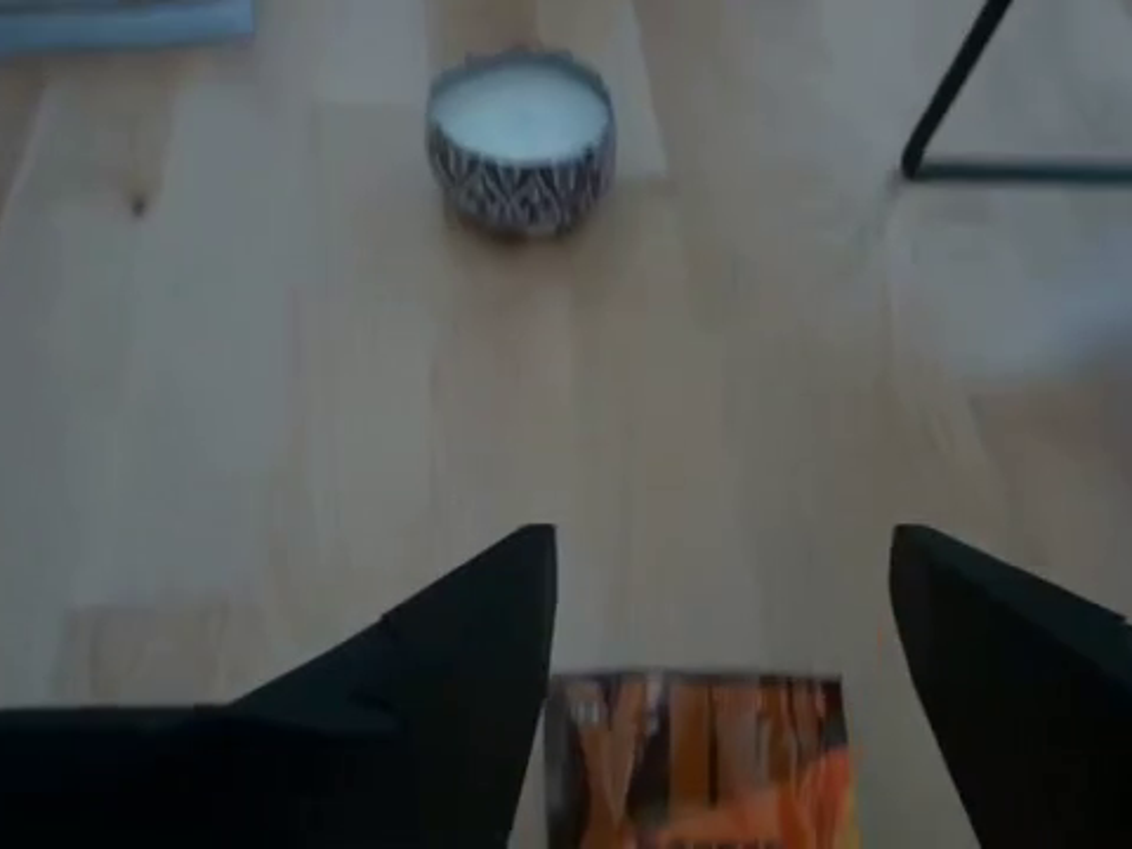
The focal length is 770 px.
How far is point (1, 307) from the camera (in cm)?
22.2
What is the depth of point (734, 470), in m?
0.228
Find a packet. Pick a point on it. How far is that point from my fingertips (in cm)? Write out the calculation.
Where the fingertips would meet: at (728, 558), depth ~ 10.9 cm
Packet: at (703, 753), depth ~ 17.4 cm
Forward = object depth - fingertip depth = 17.4 - 10.9 = 6.5 cm
Right of the fingertips ~ 0.1 cm
Down from the fingertips ~ 5.6 cm
Distance = sqrt(forward**2 + right**2 + down**2) = sqrt(6.5**2 + 0.1**2 + 5.6**2) = 8.6 cm
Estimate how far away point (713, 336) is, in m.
0.251
